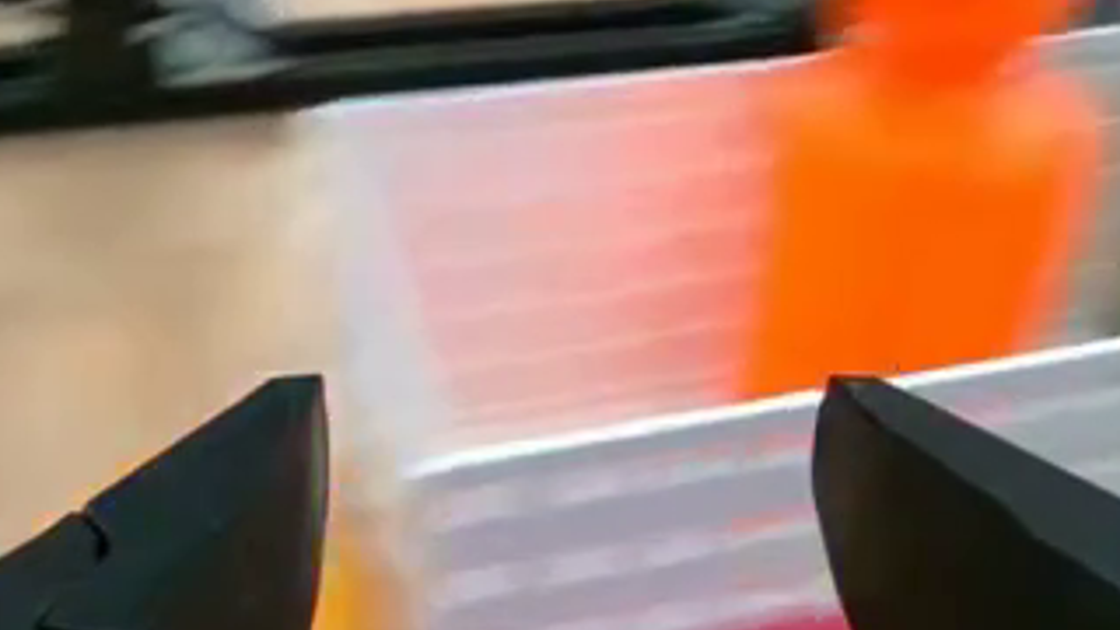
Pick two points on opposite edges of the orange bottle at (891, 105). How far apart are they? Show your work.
Real span ≈ 7.2 cm
Endpoints: (775, 97), (1100, 122)
Span in the image = √((1100 − 775)² + (122 − 97)²) = 326 px
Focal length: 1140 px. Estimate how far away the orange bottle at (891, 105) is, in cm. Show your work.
Depth = focal length × real span ÷ span in the image = 1140 × 7.2 ÷ 326 = 25.2 cm
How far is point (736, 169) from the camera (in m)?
0.34
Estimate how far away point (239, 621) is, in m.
0.08
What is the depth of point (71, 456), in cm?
36.6
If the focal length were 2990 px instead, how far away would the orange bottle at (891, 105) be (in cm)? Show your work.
Depth = focal length × real span ÷ span in the image = 2990 × 7.2 ÷ 326 = 66.0 cm
